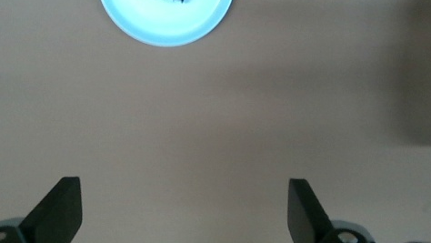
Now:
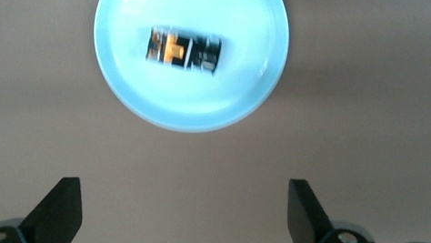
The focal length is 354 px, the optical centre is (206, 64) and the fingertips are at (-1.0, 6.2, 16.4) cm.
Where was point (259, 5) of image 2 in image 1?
out of view
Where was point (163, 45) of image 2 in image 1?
out of view
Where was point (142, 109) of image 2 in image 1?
[130, 27]
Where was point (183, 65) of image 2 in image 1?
out of view
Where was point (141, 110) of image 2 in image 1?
[129, 28]
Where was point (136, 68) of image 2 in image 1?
out of view
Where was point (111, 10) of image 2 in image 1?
out of view
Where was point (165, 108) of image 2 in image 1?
[147, 28]
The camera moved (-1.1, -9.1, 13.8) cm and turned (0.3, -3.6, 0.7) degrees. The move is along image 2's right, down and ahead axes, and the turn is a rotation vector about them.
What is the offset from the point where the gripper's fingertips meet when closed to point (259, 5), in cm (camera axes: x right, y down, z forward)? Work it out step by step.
Match in image 1: out of view, so can't triangulate
Estimated depth ≈ 33.6 cm
Right of the camera = (x - centre x) × depth / focal length = (259 - 206) × 33.6 / 354 = 5.0 cm
Down from the camera = (y - centre y) × depth / focal length = (5 - 64) × 33.6 / 354 = -5.6 cm
From the fingertips = (right, down, depth) - fingertips = (5.0, -5.6, 33.6) - (-1.0, 6.2, 16.4) = (6.0, -11.8, 17.2) cm
Between the fingers? no
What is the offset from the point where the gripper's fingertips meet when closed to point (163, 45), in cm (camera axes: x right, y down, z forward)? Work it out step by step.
Match in image 1: out of view, so can't triangulate
Estimated depth ≈ 31.8 cm
Right of the camera = (x - centre x) × depth / focal length = (163 - 206) × 31.8 / 354 = -3.9 cm
Down from the camera = (y - centre y) × depth / focal length = (45 - 64) × 31.8 / 354 = -1.7 cm
From the fingertips = (right, down, depth) - fingertips = (-3.9, -1.7, 31.8) - (-1.0, 6.2, 16.4) = (-2.9, -7.9, 15.4) cm
Between the fingers? no
